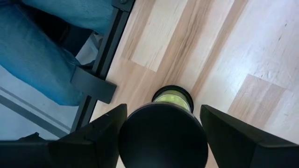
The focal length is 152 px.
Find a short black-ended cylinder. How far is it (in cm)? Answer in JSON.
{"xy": [163, 137], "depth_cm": 7.3}
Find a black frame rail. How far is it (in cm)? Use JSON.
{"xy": [100, 70], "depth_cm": 18.4}
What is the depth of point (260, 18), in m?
0.145
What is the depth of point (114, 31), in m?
0.175
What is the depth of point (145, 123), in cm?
7.5
